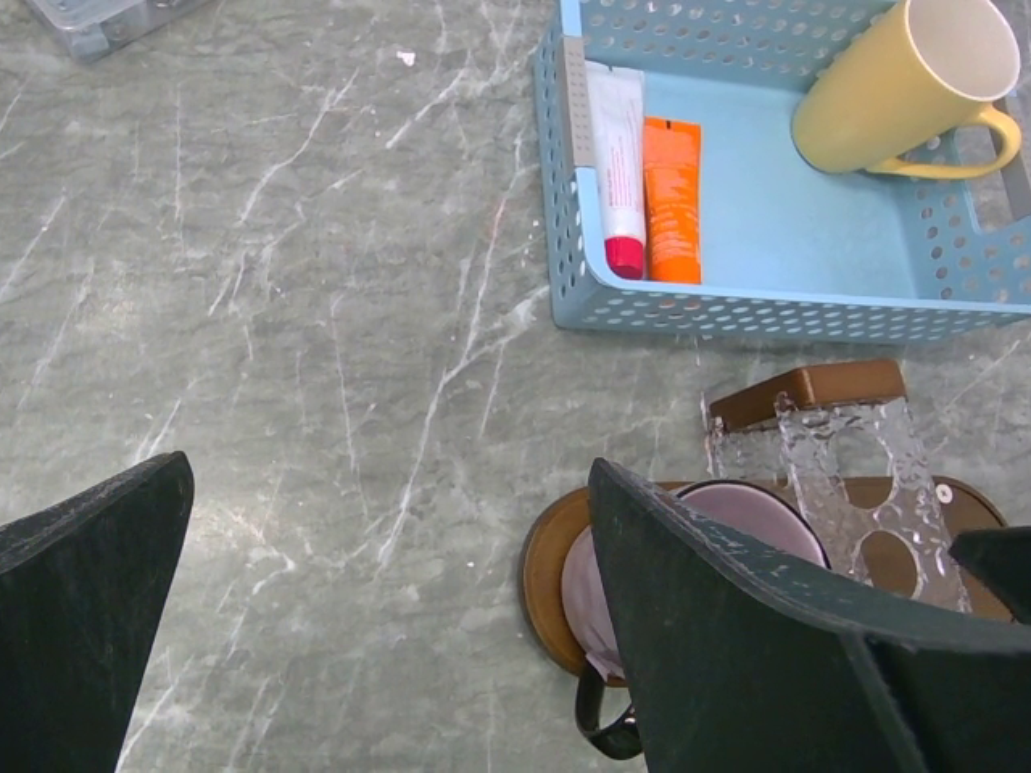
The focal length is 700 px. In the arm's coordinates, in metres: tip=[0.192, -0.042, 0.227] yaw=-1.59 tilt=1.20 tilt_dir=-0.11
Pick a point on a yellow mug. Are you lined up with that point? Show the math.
Yellow mug: pixel (894, 81)
Spot straight below the gripper: (310, 549)
Error right in the image ≈ 0.319 m
Error up in the image ≈ 0.268 m
Image right, in the arm's axes = (cos(yaw), sin(yaw)) = (cos(-1.59), sin(-1.59)) = (-0.019, -1.000)
Image up, in the arm's axes = (-sin(yaw), cos(yaw)) = (1.000, -0.019)
Move = error right * image right + error up * image up = 0.319 * (-0.019, -1.000) + 0.268 * (1.000, -0.019) = (0.262, -0.324) m
Target = tip + move = (0.192, -0.042) + (0.262, -0.324) = (0.454, -0.366) m
Length of the move = sqrt(0.262^2 + (-0.324)^2) = 0.417 m
Lined up (within 0.02 m)? 0.417 >= 0.02, so no
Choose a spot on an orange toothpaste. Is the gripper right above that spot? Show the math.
Orange toothpaste: pixel (672, 194)
Spot straight below the gripper: (310, 549)
Error right in the image ≈ 0.207 m
Error up in the image ≈ 0.216 m
Image right, in the arm's axes = (cos(yaw), sin(yaw)) = (cos(-1.59), sin(-1.59)) = (-0.019, -1.000)
Image up, in the arm's axes = (-sin(yaw), cos(yaw)) = (1.000, -0.019)
Move = error right * image right + error up * image up = 0.207 * (-0.019, -1.000) + 0.216 * (1.000, -0.019) = (0.212, -0.211) m
Target = tip + move = (0.192, -0.042) + (0.212, -0.211) = (0.404, -0.253) m
Length of the move = sqrt(0.212^2 + (-0.211)^2) = 0.299 m
Lined up (within 0.02 m)? 0.299 >= 0.02, so no
